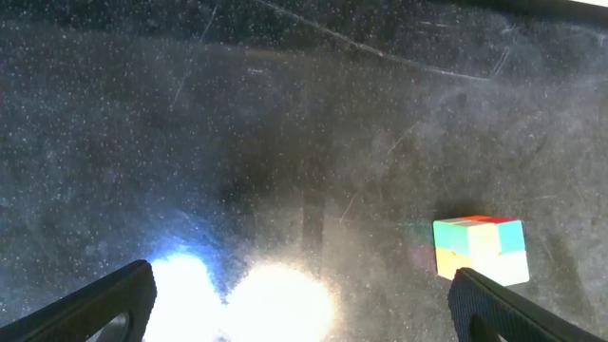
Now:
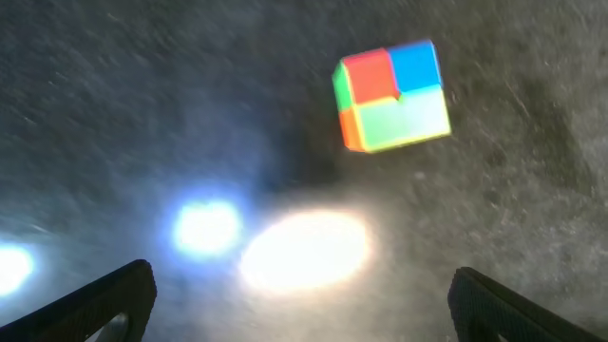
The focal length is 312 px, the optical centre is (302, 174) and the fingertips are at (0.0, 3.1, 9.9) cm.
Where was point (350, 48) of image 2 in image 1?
[445, 200]
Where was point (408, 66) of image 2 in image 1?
[506, 233]
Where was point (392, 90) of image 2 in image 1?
[497, 250]
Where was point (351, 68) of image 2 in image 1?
[470, 228]
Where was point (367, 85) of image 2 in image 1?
[480, 242]
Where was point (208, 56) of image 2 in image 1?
[349, 194]
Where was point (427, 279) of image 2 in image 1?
out of view
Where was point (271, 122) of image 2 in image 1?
[387, 248]
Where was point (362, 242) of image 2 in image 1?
out of view
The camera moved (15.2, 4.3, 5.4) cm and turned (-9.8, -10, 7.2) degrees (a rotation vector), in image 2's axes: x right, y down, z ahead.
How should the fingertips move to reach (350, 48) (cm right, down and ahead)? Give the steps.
In image 1: (445, 200)
Lens distortion: small
With the camera's turn undone = (445, 200) rotated by (9.8, 10, -7.2) degrees = (517, 123)
Parallax in x = 517 − 350 = 167 px
Pixels from centre = 517 − 302 = 215 px
Depth = (focal length × move right − pixels from centre × move ahead) / parallax = (312 × 15.2 − 215 × 5.4) / 167 = (4742.4 − 1161) / 167 = 3581.4 / 167 = 21.4 cm
Right of the camera = (x − centre x) × depth / focal length = (350 − 302) × 21.4 / 312 = 3.3 cm
Down from the camera = (y − centre y) × depth / focal length = (48 − 174) × 21.4 / 312 = -8.6 cm
Offset = (right, down, depth) − fingertips = (3.3, -8.6, 21.4) − (0.0, 3.1, 9.9) = (3.3, -11.7, 11.5) cm
Would closing now pinch that exact spot? no
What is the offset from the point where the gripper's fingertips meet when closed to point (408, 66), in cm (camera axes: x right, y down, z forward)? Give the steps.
In image 1: (506, 233)
Lens distortion: small
With the camera's turn undone = (506, 233) rotated by (9.8, 10, -7.2) degrees = (595, 150)
Parallax in x = 595 − 408 = 187 px
Pixels from centre = 595 − 302 = 293 px
Depth = (focal length × move right − pixels from centre × move ahead) / parallax = (312 × 15.2 − 293 × 5.4) / 187 = (4742.4 − 1582.2) / 187 = 3160.2 / 187 = 16.9 cm
Right of the camera = (x − centre x) × depth / focal length = (408 − 302) × 16.9 / 312 = 5.7 cm
Down from the camera = (y − centre y) × depth / focal length = (66 − 174) × 16.9 / 312 = -5.8 cm
Offset = (right, down, depth) − fingertips = (5.7, -5.8, 16.9) − (0.0, 3.1, 9.9) = (5.7, -8.9, 7.0) cm
Would closing now pinch that exact spot? no
